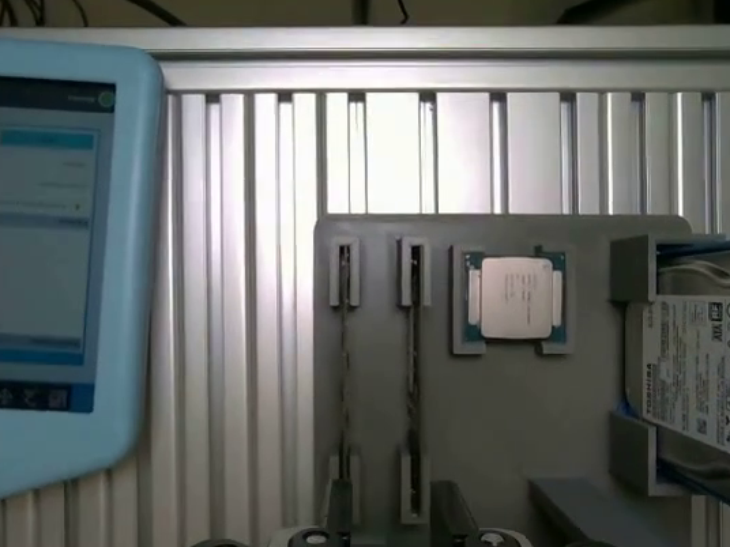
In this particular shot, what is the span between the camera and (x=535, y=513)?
28.9cm

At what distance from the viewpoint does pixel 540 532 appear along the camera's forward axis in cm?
28.8

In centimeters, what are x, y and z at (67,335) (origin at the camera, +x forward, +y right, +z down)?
(25.9, -14.7, 3.1)

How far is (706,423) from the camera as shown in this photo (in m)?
0.223

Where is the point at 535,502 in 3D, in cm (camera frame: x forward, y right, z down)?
(28.9, 9.3, 12.5)

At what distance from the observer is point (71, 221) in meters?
0.263

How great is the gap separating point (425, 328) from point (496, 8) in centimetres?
111.8

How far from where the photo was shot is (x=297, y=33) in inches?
11.93

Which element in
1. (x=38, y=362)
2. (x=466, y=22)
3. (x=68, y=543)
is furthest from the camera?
(x=466, y=22)

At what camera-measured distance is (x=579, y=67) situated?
1.021ft

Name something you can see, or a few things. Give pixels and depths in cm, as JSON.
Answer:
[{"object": "grey parts holder", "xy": [501, 425], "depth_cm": 29.1}, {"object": "light-blue teach pendant", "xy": [12, 233], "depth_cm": 26.2}, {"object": "ram", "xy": [414, 370], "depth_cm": 28.1}, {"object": "hard drive", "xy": [711, 370], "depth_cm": 22.1}, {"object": "silver processor chip", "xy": [515, 300], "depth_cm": 28.0}]

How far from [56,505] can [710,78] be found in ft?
1.449

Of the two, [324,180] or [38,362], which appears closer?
[38,362]

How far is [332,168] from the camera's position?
0.991 ft

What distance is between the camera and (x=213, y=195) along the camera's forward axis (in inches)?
11.79

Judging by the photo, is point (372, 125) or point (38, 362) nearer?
point (38, 362)

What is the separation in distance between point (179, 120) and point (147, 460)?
0.192m

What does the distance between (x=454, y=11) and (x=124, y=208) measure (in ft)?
3.669
